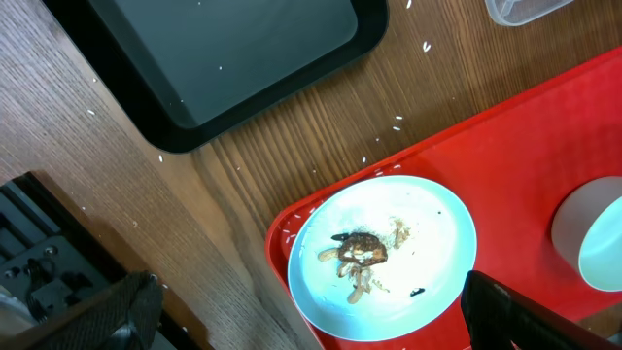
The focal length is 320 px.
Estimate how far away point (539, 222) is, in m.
0.331
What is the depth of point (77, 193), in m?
0.265
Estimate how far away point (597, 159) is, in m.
0.315
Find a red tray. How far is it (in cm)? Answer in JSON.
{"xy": [536, 146], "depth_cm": 30.1}
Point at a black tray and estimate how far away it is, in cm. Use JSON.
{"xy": [171, 126], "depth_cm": 24.8}
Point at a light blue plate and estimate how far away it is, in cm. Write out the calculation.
Location: (387, 315)
Opposite edges: (290, 289), (473, 228)
Size in pixels = sqrt((473 - 290)^2 + (289 - 228)^2) = 193 px
Physical size: about 18.3 cm
Distance = focal length * physical size / size in pixels = 320 * 18.3 / 193 = 30.3 cm
